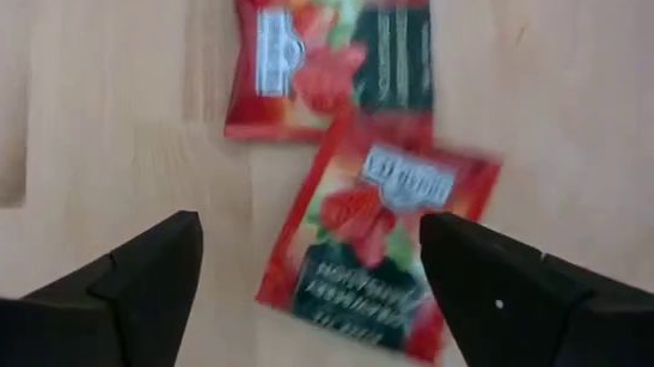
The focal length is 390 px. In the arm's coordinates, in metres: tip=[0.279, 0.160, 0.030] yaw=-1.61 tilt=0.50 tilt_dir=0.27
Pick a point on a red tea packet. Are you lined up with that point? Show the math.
Red tea packet: at (344, 276)
Where the gripper would land: (317, 215)
Gap right in the picture ≈ 0.009 m
Gap up in the picture ≈ -0.022 m
Picture right, in the arm's axes = (cos(yaw), sin(yaw)) = (cos(-1.61), sin(-1.61)) = (-0.039, -0.999)
Picture up, in the arm's axes = (-sin(yaw), cos(yaw)) = (0.999, -0.039)
Move = gap right × picture right + gap up × picture up = 0.009 × (-0.039, -0.999) + (-0.022) × (0.999, -0.039) = (-0.022, -0.008) m
New position = tip + move = (0.279, 0.160) + (-0.022, -0.008) = (0.257, 0.152) m
Distance to move = √((-0.022)² + (-0.008)²) = 0.023 m
Lined up (within 0.02 m)? 0.023 ≥ 0.02, so no
